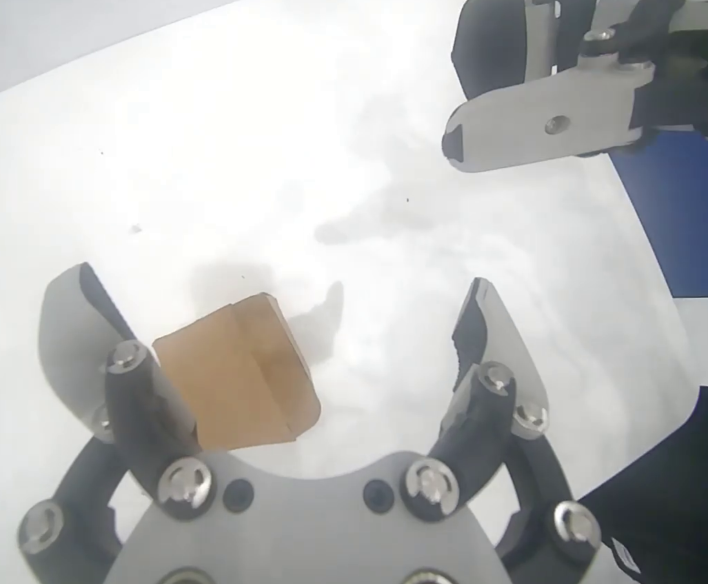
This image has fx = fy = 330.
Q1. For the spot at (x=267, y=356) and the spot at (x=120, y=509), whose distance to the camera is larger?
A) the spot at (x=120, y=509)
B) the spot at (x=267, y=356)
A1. A

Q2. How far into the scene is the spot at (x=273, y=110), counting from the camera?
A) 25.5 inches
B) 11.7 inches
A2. B

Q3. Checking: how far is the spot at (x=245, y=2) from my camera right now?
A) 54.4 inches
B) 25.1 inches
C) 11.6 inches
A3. C

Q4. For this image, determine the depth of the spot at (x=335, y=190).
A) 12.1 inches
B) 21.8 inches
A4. A

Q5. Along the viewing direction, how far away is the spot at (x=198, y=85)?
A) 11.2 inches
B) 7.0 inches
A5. A

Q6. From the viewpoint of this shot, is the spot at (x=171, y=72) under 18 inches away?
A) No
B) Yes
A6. B

